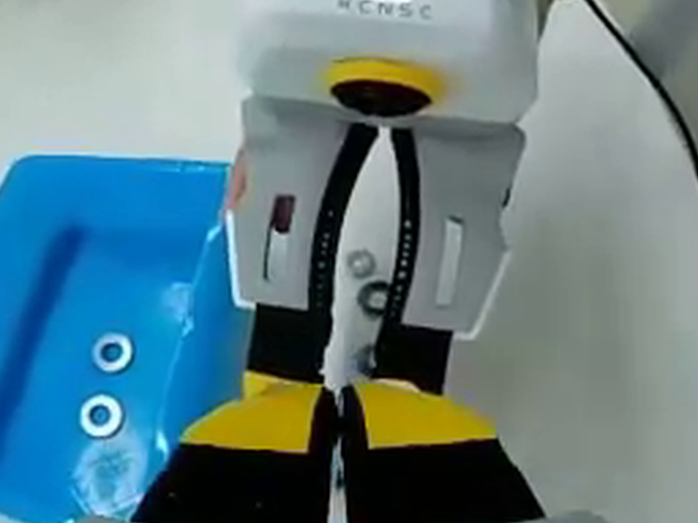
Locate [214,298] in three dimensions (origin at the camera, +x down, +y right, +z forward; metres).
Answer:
(0.016, -0.054, 0.230)

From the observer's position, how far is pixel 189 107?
0.35m

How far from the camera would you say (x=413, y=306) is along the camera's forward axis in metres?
0.17

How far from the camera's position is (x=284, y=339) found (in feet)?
0.56

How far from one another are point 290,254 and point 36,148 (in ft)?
0.83

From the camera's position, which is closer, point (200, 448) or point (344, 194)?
point (200, 448)

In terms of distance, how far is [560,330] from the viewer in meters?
0.25

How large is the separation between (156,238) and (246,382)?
0.14 metres

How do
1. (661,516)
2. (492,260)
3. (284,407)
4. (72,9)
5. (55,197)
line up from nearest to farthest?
(284,407)
(492,260)
(661,516)
(55,197)
(72,9)

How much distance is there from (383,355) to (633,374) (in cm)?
13.7

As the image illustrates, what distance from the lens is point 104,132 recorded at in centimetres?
33.9

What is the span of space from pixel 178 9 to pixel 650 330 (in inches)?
16.39

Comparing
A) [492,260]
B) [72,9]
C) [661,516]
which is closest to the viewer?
[492,260]

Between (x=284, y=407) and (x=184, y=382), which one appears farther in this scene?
(x=184, y=382)

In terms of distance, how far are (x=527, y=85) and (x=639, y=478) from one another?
17.5cm

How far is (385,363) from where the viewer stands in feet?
0.56

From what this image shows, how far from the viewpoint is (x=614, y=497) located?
0.667 ft

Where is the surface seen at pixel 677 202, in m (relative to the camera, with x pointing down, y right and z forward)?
(-0.024, 0.187, 0.289)

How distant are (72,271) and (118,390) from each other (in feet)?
0.25

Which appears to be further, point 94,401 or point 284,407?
point 94,401

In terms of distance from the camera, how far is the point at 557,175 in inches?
12.06

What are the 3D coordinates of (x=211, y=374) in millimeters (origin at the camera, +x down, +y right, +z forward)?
(48, -55, 228)

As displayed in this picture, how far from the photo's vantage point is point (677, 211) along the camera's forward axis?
285mm
